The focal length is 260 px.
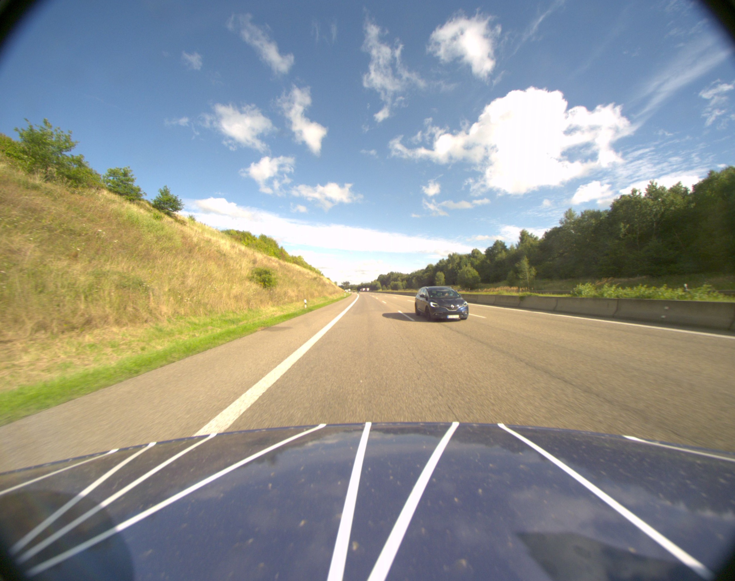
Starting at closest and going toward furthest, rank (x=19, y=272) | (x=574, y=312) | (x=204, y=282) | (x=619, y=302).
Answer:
(x=19, y=272) → (x=619, y=302) → (x=574, y=312) → (x=204, y=282)

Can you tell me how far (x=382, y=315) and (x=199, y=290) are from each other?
11.1 meters

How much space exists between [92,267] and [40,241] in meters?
1.68

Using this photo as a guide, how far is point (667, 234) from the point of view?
43783mm

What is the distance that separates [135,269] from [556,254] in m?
79.3

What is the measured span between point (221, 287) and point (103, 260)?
712 centimetres

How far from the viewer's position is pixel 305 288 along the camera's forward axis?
140 ft

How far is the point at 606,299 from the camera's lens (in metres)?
12.0

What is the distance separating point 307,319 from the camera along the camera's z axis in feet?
51.3

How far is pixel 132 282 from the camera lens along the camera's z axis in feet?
38.0

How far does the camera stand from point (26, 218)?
11.2m

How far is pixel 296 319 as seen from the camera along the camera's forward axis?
53.0 ft

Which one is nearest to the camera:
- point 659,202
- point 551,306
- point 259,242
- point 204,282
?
point 551,306

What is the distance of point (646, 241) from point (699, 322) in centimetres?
5948

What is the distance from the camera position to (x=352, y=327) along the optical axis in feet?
38.2

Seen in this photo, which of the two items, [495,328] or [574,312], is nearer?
[495,328]

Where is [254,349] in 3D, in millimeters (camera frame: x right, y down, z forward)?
(-3442, 1683, 7760)

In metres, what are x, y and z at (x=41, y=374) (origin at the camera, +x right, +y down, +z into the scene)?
(-7.46, 1.83, 5.87)

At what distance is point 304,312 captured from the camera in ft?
64.1

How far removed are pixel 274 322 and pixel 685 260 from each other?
2145 inches

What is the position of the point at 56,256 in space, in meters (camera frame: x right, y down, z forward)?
(-12.37, -1.46, 10.20)

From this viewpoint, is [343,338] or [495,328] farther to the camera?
[495,328]
